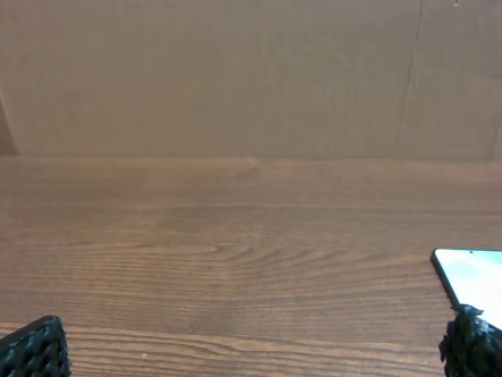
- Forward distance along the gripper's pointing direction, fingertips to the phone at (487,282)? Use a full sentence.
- Along the tool axis, the phone at (487,282) sits beyond the tool tip by 0.193 m.
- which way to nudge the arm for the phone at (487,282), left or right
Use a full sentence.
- The side of the gripper that the phone at (487,282) is on is the right.
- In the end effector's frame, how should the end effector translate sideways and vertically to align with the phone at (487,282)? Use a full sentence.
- To center the phone at (487,282) on the tool axis, the gripper moves 0.217 m to the right and 0.134 m down.
